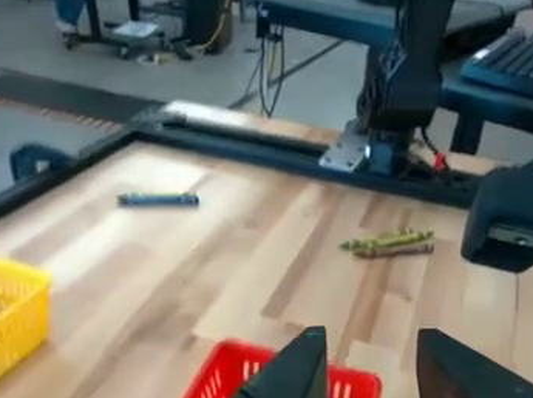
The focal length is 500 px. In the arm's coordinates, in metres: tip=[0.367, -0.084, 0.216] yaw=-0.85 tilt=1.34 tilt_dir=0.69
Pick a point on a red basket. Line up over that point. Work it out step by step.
Red basket: pixel (237, 358)
Going straight down, the gripper lands: below the image
Error right in the image ~ -0.052 m
Error up in the image ~ 0.162 m
Image right, in the arm's axes = (cos(yaw), sin(yaw)) = (cos(-0.85), sin(-0.85)) = (0.660, -0.751)
Image up, in the arm's axes = (-sin(yaw), cos(yaw)) = (0.751, 0.660)
Move = error right * image right + error up * image up = -0.052 * (0.660, -0.751) + 0.162 * (0.751, 0.660) = (0.087, 0.146) m
Goal = tip + move = (0.367, -0.084) + (0.087, 0.146) = (0.454, 0.062) m
Length of the move = sqrt(0.087**2 + 0.146**2) = 0.170 m
Lined up already (within 0.02 m)? 0.170 >= 0.02, so no
